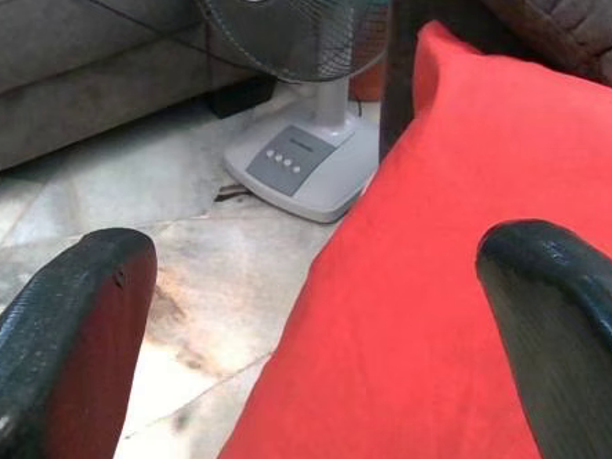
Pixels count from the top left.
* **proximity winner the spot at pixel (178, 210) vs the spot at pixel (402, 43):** spot at pixel (402, 43)
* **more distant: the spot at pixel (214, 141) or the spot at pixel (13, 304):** spot at pixel (214, 141)
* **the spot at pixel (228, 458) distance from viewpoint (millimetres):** 474
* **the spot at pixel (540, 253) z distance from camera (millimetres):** 86
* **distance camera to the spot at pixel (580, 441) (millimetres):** 75
